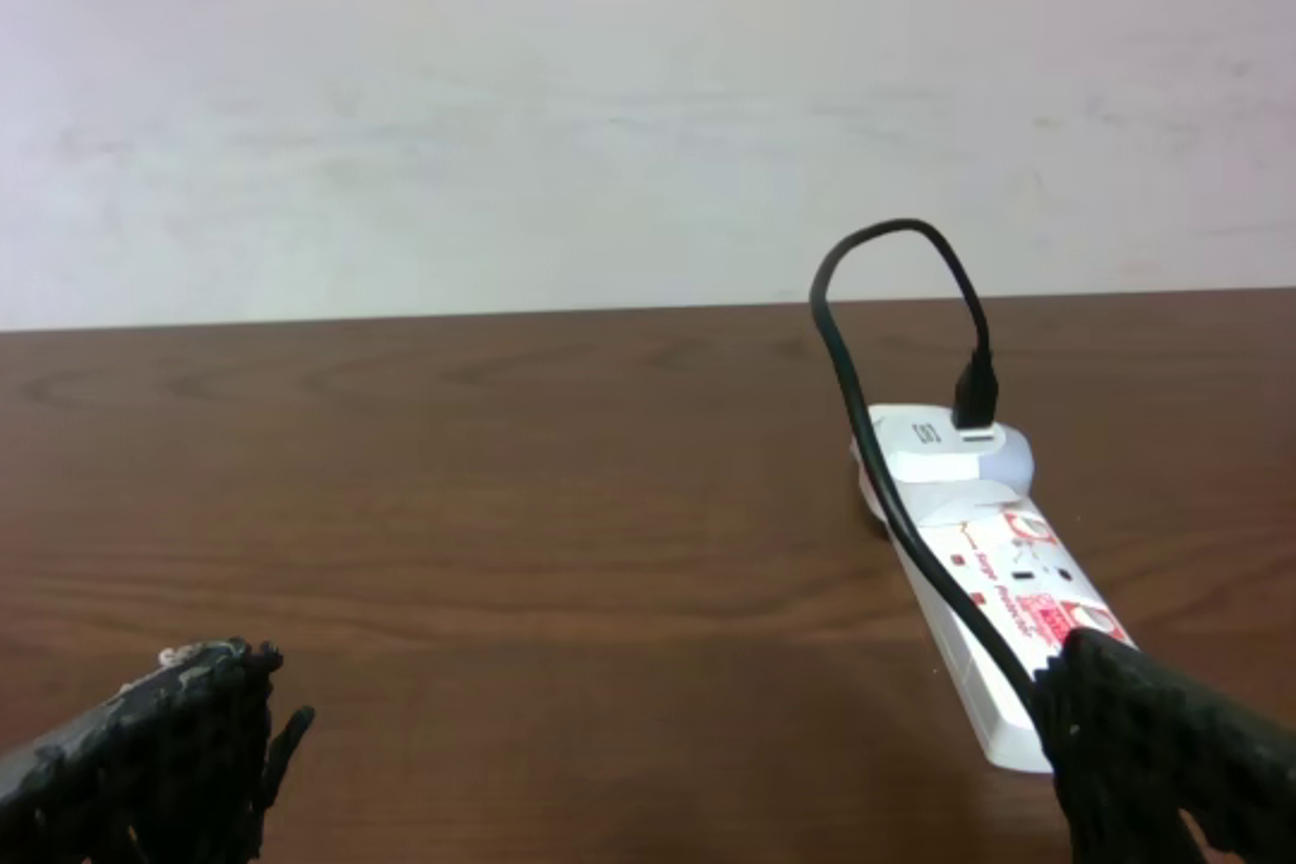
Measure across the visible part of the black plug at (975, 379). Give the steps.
Real size ≈ 3.4 cm
Opposite edges: (975, 351), (975, 428)
Size in pixels = 428 - 351 = 77 px
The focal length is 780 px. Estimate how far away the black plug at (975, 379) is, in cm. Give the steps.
Depth = focal length * real size / size in pixels = 780 * 3.4 / 77 = 34.4 cm
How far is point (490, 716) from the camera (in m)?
0.295
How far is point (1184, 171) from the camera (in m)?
0.554
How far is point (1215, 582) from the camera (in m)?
0.339
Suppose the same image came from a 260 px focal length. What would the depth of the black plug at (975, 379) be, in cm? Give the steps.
Depth = focal length * real size / size in pixels = 260 * 3.4 / 77 = 11.5 cm
